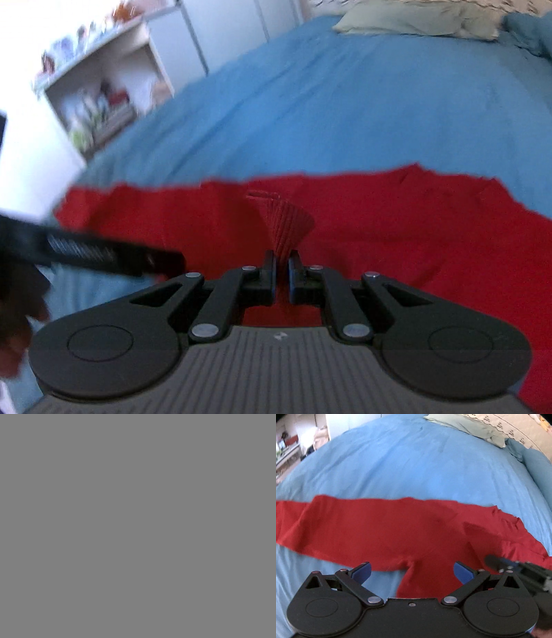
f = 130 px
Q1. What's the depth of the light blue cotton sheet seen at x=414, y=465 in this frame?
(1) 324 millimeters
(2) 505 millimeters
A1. 1

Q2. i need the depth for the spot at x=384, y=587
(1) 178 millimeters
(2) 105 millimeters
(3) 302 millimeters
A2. 1

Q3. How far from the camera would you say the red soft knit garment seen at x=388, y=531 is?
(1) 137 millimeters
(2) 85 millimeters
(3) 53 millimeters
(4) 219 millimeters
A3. 4

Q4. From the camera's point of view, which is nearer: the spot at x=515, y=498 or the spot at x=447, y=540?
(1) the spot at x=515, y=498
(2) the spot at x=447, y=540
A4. 2

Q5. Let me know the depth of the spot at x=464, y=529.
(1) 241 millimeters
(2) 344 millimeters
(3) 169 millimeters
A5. 1

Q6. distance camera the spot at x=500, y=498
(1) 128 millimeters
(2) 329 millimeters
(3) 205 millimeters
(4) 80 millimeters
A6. 2

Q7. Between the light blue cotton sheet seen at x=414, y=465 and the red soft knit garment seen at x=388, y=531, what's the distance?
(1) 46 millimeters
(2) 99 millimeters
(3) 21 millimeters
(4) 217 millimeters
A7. 4

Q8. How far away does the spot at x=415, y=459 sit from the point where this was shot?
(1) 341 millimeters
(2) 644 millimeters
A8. 1

